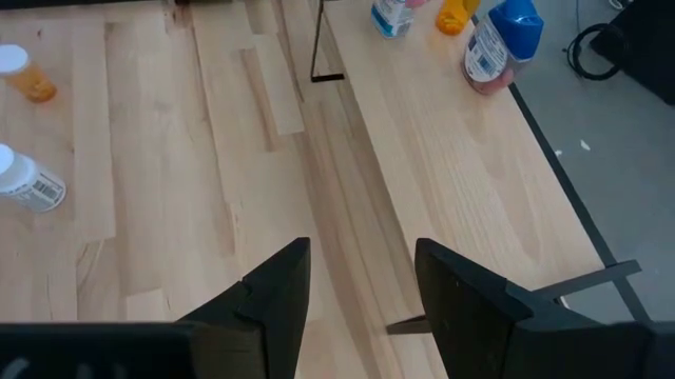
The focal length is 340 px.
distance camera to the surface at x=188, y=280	42.2 centimeters
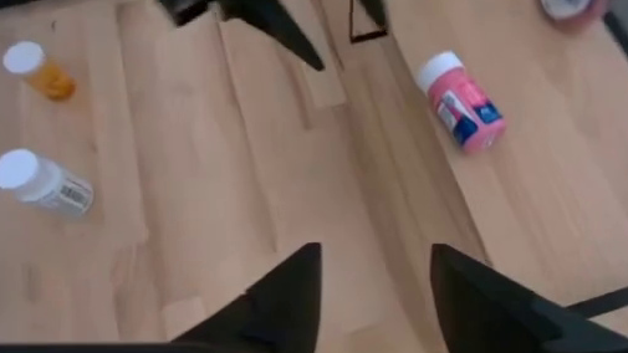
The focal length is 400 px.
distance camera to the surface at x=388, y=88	52.9 centimeters
